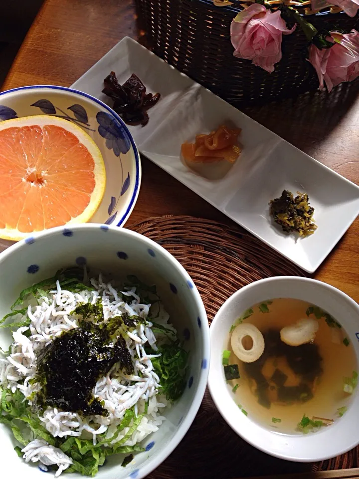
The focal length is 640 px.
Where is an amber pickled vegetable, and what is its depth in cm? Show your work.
Position in the image: (213, 146)
Endpoints: (182, 154), (237, 140)
Size in the image = √((237 - 182)² + (154 - 140)²) = 57 px
Real size ≈ 4.5 cm
Depth = focal length × real size / size in the image = 640 × 4.5 / 57 = 50.5 cm
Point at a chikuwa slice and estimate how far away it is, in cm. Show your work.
Position in the image: (247, 340)
Endpoints: (242, 323), (252, 362)
Size in the image = √((252 - 242)² + (362 - 323)²) = 40 px
Real size ≈ 2.9 cm
Depth = focal length × real size / size in the image = 640 × 2.9 / 40 = 46.4 cm
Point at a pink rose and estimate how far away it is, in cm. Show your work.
Position in the image: (259, 36)
Endpoints: (251, 5), (269, 73)
Size in the image = √((269 - 251)² + (73 - 5)²) = 70 px
Real size ≈ 4.7 cm
Depth = focal length × real size / size in the image = 640 × 4.7 / 70 = 43.0 cm
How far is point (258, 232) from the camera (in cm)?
48.9
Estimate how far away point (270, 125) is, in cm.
52.3
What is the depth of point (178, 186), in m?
0.50
